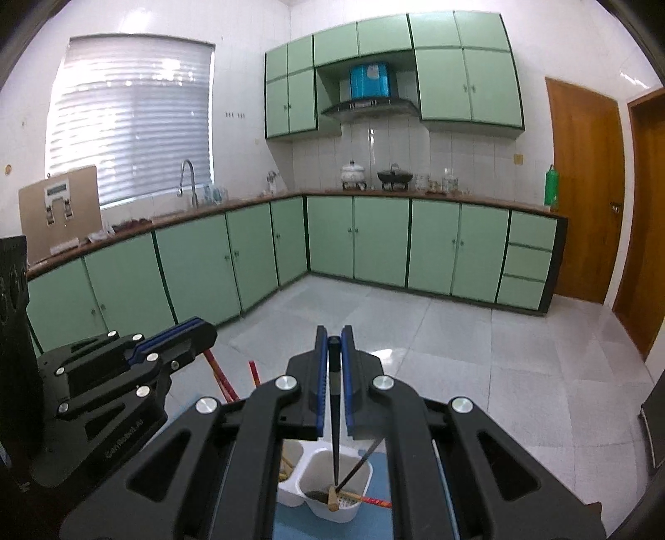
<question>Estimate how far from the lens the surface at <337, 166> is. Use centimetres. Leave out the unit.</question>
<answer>241.2</answer>
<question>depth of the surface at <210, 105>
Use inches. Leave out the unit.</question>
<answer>63.5</answer>
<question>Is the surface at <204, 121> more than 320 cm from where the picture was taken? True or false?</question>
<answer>False</answer>
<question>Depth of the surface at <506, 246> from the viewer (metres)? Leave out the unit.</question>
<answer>1.426</answer>
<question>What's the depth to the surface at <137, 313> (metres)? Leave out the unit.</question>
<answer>1.038</answer>
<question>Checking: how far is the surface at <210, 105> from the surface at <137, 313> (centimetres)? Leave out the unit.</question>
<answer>172.0</answer>
